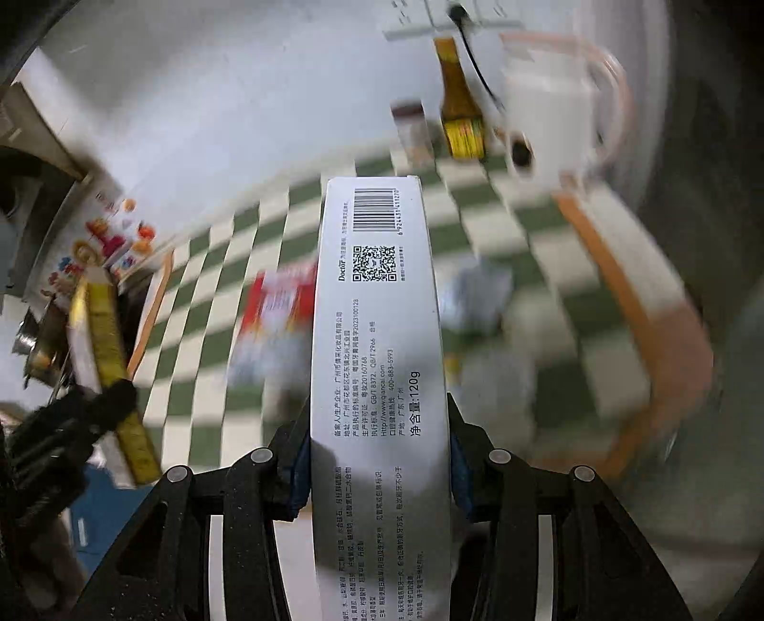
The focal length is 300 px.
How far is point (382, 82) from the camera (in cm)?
38.3
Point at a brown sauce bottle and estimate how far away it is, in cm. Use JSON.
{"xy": [459, 110], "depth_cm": 34.1}
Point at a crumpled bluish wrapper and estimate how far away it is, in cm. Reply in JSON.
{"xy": [478, 296], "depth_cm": 27.8}
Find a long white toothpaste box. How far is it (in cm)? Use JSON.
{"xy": [377, 335], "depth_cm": 9.9}
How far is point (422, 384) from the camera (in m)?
0.094
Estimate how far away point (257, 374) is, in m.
0.314
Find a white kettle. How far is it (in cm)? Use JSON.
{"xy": [549, 115], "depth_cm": 24.6}
